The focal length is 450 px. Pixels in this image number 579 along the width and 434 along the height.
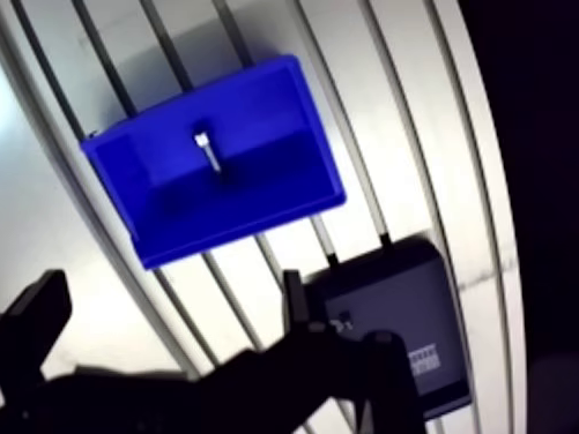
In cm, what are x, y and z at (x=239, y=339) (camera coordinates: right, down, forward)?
(-4.8, 12.1, 42.2)

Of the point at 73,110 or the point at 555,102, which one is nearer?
the point at 73,110

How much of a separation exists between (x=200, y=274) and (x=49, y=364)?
217mm

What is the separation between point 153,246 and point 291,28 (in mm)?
193

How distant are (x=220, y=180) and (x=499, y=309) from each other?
31.5cm

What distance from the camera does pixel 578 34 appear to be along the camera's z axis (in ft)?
3.862

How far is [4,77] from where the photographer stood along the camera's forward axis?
0.974 ft

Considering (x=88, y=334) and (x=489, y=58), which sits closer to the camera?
(x=88, y=334)

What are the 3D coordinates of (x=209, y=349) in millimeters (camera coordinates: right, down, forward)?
(-80, 135, 434)

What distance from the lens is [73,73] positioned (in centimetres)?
31.3

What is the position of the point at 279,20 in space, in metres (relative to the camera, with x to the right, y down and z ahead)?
(-0.006, -0.146, 0.306)

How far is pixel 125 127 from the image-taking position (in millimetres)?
263

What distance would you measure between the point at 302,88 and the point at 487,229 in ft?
0.772

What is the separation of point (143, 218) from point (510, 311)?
0.376 m

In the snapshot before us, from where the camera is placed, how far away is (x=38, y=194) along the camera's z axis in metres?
0.340

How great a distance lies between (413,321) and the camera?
0.414 meters

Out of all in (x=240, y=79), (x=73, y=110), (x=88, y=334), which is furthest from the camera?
(x=88, y=334)

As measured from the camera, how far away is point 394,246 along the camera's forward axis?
1.270ft

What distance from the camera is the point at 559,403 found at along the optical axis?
3.537ft

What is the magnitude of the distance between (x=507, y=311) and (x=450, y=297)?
94 millimetres

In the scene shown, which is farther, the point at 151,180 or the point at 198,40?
the point at 151,180

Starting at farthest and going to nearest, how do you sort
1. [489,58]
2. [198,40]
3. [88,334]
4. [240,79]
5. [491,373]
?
[489,58] > [491,373] > [88,334] > [198,40] > [240,79]

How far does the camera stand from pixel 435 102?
0.336 metres
